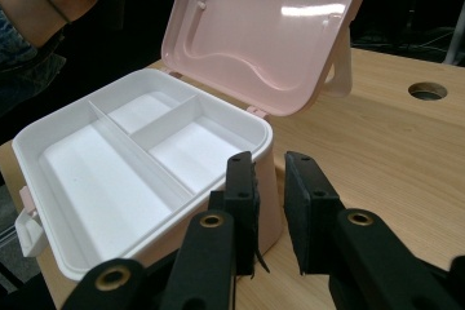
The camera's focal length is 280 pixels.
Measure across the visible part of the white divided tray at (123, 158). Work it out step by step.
Real span: about 15.8 cm
Opposite edges: (39, 212), (242, 110)
Apparent span = sqrt((242 - 39)^2 + (212 - 110)^2) = 227 px
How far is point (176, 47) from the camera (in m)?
0.366
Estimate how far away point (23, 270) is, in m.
1.098
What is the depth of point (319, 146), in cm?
37.0
